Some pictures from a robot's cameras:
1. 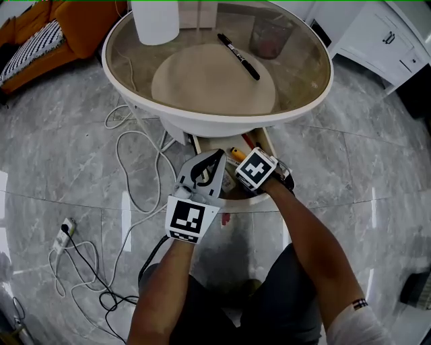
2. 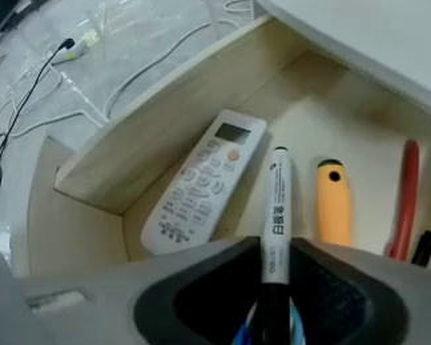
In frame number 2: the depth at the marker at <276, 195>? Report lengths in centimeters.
12.7 cm.

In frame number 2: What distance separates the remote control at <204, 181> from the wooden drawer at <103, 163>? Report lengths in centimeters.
7.3 cm.

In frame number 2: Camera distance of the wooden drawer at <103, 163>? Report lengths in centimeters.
14.2 cm.

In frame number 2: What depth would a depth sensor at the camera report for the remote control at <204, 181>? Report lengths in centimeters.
15.8 cm.

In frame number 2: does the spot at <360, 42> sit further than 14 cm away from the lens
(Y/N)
N.

